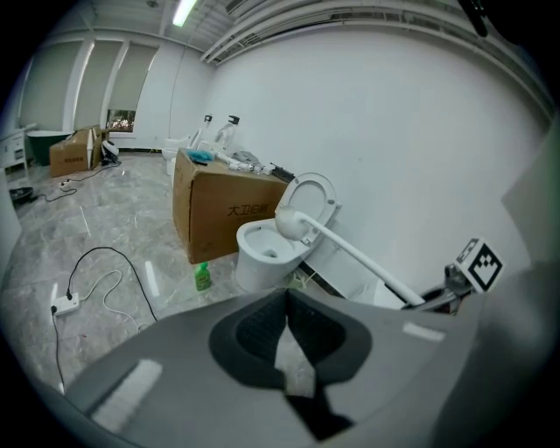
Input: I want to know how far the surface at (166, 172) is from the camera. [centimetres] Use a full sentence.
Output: The surface at (166, 172) lies at roughly 168.5 centimetres from the camera.
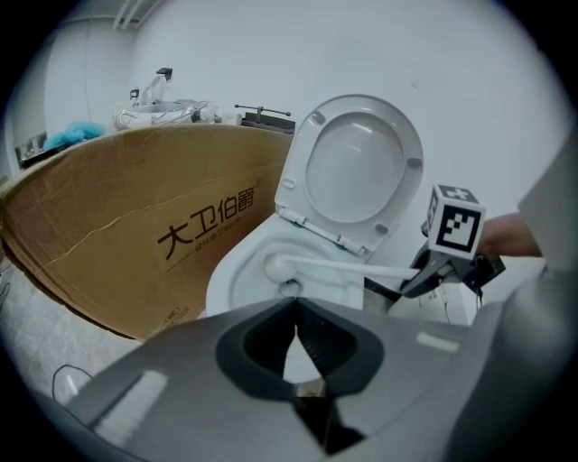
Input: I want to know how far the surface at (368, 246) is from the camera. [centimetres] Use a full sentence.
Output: The surface at (368, 246) lies at roughly 38.7 centimetres from the camera.
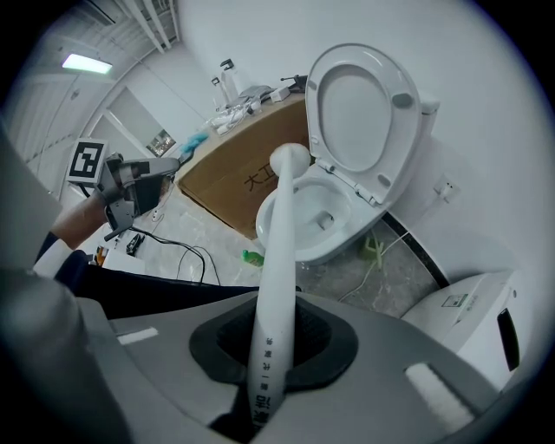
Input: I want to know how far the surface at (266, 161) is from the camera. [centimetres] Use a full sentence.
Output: The surface at (266, 161) lies at roughly 56.7 centimetres from the camera.
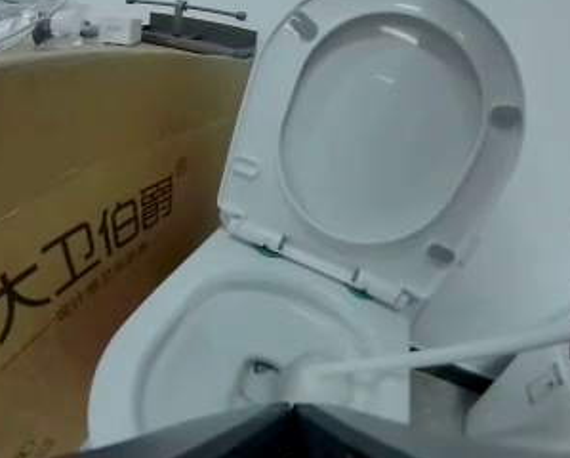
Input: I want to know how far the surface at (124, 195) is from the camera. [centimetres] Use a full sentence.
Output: The surface at (124, 195) lies at roughly 37.0 centimetres from the camera.
